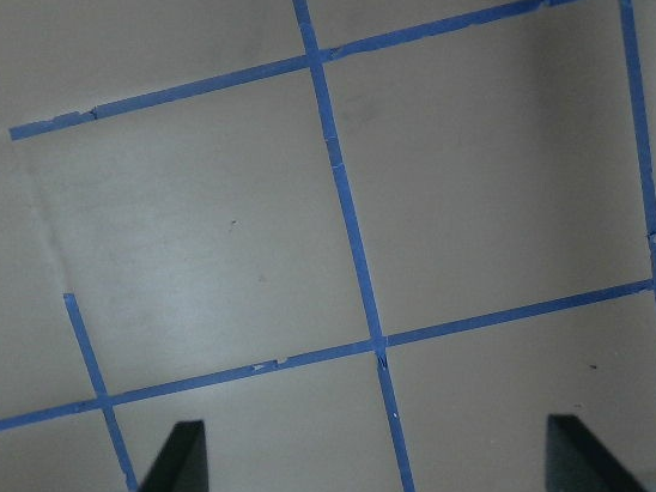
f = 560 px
1. From the camera, how far is pixel 183,278 in centimeters? Leave out the unit.
46.8
2. Pixel 183,278 to pixel 269,237, how far in centimeters? Leave out the unit.
8.1
3. Roughly how far is pixel 489,186 from pixel 178,257 in the actual scene in centimeters? Leave out the unit.
26.0
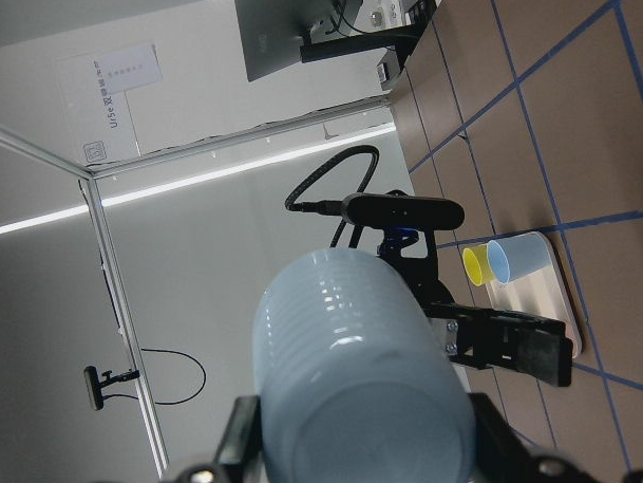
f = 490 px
4. From the camera, how far is pixel 221,249 in centimeters? Leave out the unit.
254.0
5. Pixel 315,445 to pixel 417,341, how far in centimeters? Leave out the unit.
4.0
6. Roughly how far is pixel 256,20 from pixel 394,374 in the actual scene in centimeters? Leave out the unit.
112.1
